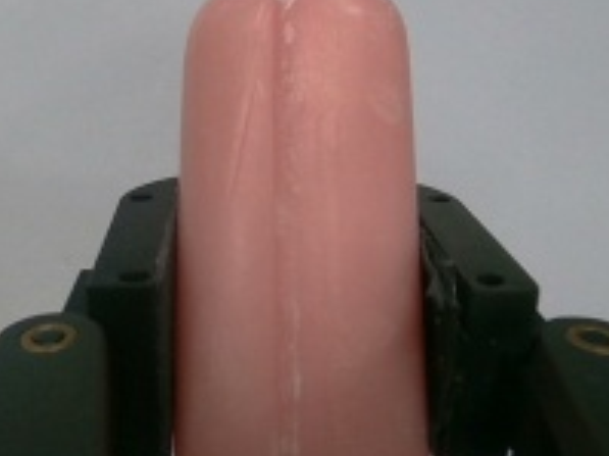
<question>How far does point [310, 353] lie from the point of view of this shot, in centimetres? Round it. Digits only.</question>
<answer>8</answer>
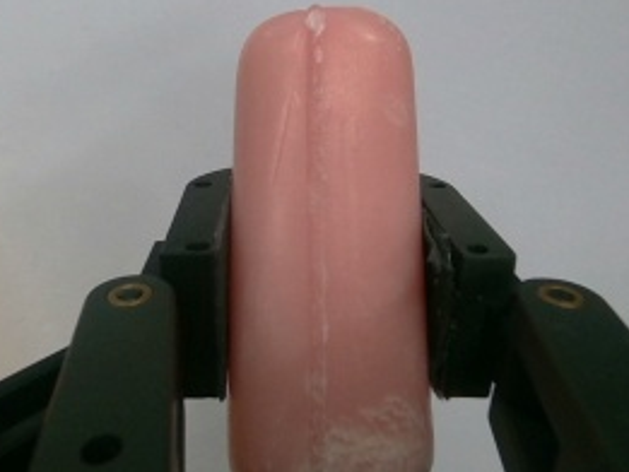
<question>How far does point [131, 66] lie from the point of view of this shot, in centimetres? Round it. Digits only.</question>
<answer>22</answer>
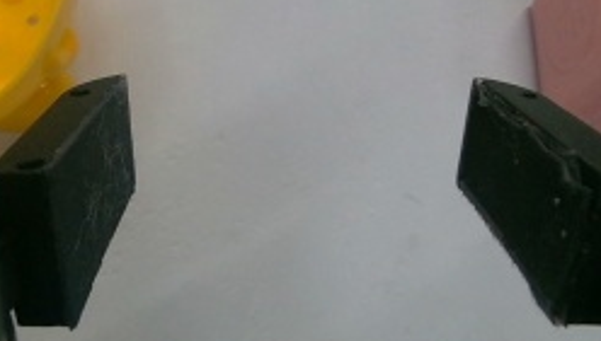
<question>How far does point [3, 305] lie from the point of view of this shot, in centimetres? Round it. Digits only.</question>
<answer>6</answer>
